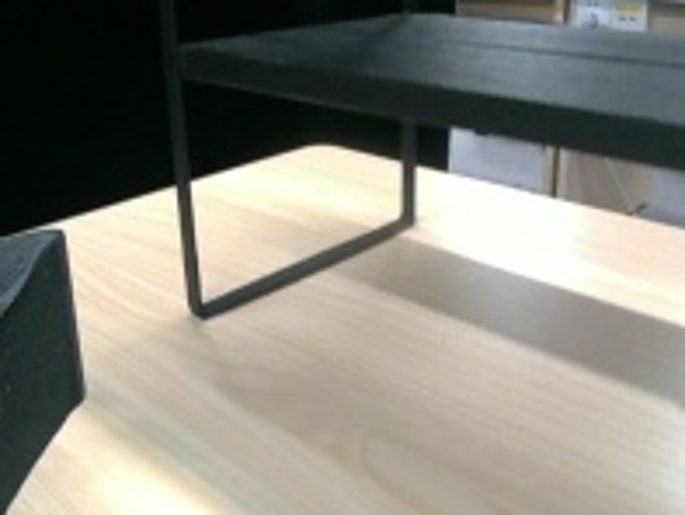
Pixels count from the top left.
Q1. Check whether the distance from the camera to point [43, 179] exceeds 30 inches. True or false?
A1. True

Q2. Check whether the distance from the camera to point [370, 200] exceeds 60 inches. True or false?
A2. False

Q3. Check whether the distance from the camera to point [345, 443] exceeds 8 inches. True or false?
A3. True

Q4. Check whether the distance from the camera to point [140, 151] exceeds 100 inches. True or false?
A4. False

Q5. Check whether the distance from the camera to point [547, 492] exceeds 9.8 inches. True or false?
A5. True

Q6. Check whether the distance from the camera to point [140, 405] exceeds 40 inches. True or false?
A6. False

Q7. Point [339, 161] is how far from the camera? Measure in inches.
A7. 30.5

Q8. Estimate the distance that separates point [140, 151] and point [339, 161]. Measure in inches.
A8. 37.5

